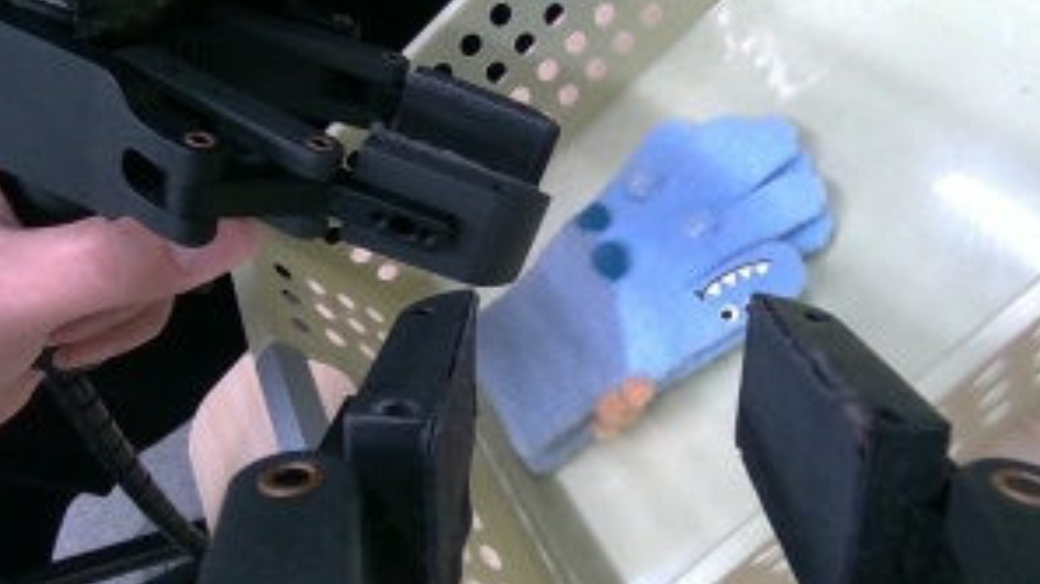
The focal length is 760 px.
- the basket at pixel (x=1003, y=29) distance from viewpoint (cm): 24.2
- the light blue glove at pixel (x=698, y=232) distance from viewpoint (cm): 24.9
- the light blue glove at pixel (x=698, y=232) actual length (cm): 13.1
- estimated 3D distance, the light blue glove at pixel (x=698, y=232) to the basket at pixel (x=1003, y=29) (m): 0.116
